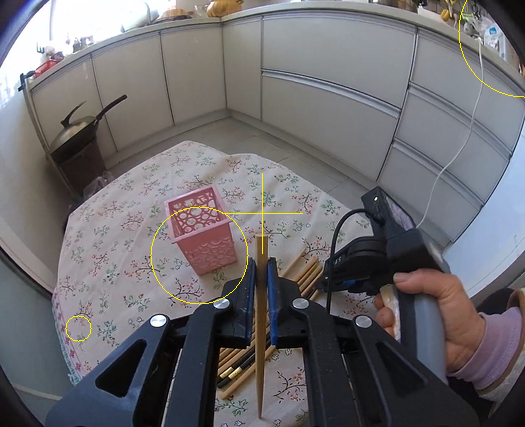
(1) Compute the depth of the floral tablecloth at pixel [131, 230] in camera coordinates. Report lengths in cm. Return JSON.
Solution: {"answer_cm": 34.1}
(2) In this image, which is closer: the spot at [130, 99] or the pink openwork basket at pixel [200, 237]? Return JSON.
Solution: {"answer": "pink openwork basket at pixel [200, 237]"}
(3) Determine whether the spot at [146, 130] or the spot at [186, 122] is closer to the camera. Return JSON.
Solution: {"answer": "spot at [146, 130]"}
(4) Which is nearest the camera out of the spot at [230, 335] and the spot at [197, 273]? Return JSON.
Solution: {"answer": "spot at [230, 335]"}
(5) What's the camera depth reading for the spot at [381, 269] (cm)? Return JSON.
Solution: {"answer_cm": 14.3}
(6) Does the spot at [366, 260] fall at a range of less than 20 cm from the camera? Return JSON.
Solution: {"answer": true}
